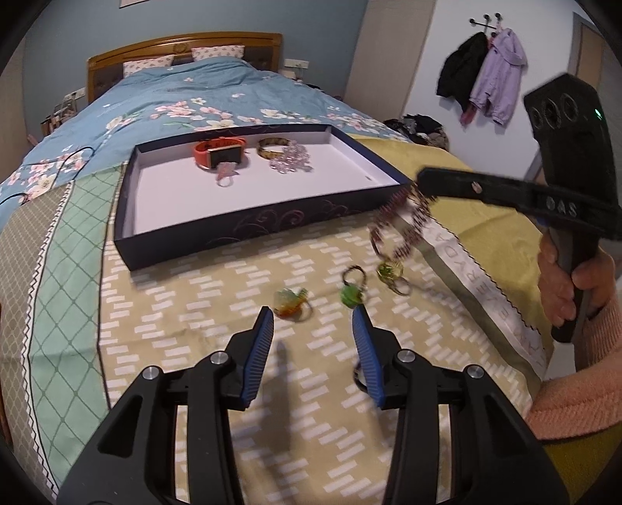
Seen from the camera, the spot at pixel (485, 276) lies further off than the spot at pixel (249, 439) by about 12.2 cm.
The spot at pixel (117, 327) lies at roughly 11.2 cm from the camera.
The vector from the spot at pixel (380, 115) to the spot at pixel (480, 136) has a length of 107.6 cm.
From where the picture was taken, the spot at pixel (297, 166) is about 28.9 cm away.
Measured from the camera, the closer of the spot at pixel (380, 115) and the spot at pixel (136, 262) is the spot at pixel (136, 262).
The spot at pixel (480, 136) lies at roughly 122.3 cm from the camera.
